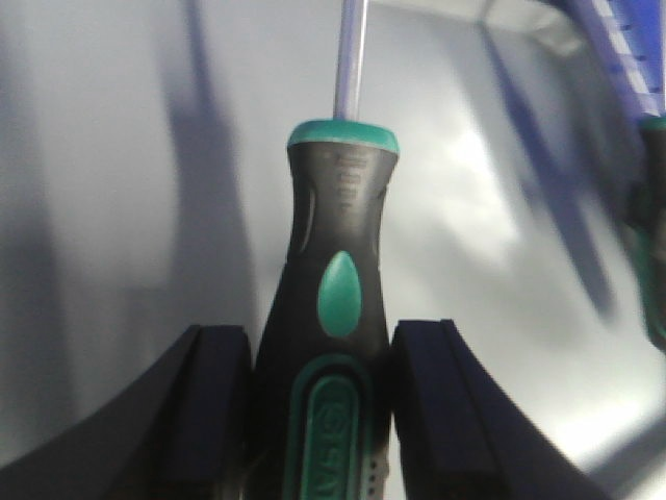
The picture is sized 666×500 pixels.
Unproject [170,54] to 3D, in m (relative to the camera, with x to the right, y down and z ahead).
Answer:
(-0.055, -0.063, 0.188)

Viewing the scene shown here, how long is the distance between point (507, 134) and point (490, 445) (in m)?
0.235

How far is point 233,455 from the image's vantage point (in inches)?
3.23

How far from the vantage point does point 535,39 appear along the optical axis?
32.1 centimetres

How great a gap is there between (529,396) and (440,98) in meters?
0.145

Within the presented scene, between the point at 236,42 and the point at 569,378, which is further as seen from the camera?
the point at 569,378

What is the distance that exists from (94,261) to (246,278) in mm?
48

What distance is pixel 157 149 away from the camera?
17.4 cm

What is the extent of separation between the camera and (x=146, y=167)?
6.69 inches

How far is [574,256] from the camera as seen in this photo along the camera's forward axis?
0.929 ft

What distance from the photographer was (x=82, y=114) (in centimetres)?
16.5

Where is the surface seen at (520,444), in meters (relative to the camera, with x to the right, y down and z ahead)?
(0.027, 0.030, 0.070)

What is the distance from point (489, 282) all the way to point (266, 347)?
0.519 feet

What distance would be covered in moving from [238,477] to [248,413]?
0.012 m

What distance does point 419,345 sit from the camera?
0.310ft

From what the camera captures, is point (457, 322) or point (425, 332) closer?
point (425, 332)

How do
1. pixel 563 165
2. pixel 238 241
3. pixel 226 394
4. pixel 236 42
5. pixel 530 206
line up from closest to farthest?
pixel 226 394
pixel 238 241
pixel 236 42
pixel 530 206
pixel 563 165

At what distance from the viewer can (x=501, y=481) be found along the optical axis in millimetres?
64

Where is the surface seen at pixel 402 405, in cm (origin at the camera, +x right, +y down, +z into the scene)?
(1.5, 3.2, 9.3)

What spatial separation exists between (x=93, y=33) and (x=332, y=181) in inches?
4.80

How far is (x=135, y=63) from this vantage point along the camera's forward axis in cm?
18.0

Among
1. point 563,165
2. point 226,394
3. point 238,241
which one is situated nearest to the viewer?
point 226,394
